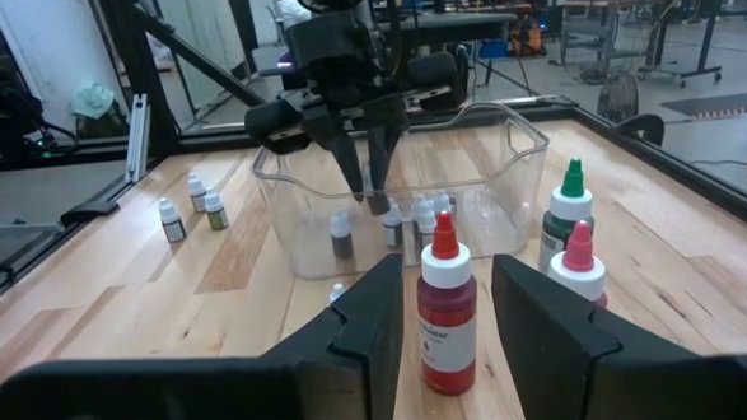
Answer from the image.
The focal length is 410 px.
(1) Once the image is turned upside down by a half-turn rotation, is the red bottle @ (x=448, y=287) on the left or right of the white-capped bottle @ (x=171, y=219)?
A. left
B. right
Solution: A. left
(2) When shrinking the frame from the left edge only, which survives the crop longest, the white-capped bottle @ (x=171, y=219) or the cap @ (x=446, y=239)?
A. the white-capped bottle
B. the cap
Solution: B. the cap
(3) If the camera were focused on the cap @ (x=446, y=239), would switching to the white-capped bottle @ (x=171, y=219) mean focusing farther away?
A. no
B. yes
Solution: B. yes
